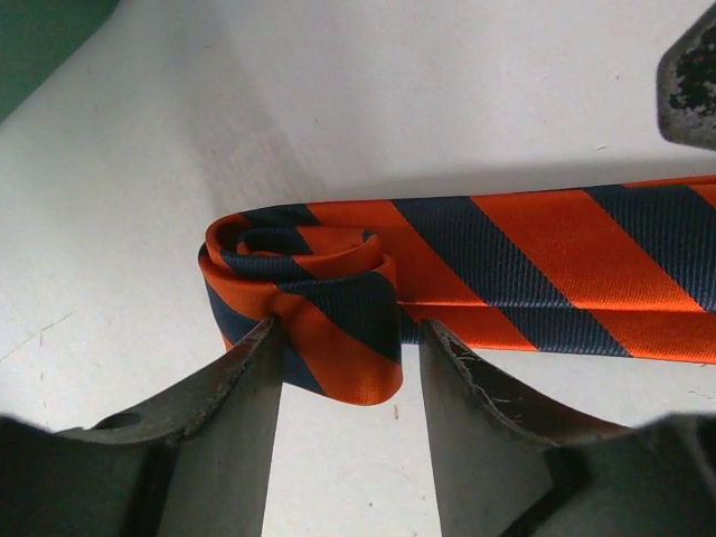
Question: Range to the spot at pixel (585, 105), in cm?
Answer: It's roughly 13.5 cm from the lens.

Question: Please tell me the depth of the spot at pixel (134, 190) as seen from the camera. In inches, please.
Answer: Looks like 7.6 in.

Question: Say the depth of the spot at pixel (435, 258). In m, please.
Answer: Somewhere near 0.149 m.

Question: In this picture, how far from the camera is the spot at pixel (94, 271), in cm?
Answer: 21.0 cm or so.

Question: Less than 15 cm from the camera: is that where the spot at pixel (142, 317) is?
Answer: No.

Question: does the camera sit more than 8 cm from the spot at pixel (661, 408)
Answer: Yes.

